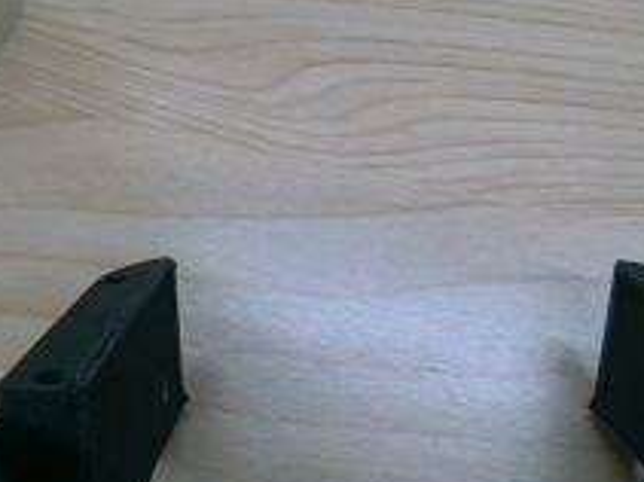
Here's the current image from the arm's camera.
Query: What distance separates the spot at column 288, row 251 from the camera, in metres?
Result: 0.119
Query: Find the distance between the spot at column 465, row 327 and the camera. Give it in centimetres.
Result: 11.1
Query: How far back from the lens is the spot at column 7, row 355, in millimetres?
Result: 111
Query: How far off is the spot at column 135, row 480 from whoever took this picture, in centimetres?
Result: 7.4
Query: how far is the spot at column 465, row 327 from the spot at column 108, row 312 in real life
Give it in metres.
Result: 0.060
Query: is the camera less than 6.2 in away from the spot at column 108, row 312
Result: Yes.
